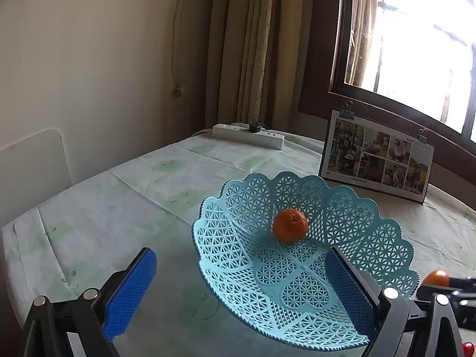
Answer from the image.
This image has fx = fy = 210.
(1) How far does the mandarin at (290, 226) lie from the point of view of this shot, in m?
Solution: It's about 0.217 m away.
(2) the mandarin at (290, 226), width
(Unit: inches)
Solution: I'd put it at 1.6 in.
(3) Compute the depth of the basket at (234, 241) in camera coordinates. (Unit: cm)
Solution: 21.0 cm from the camera.
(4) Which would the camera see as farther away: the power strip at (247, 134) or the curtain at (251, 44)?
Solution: That's the curtain.
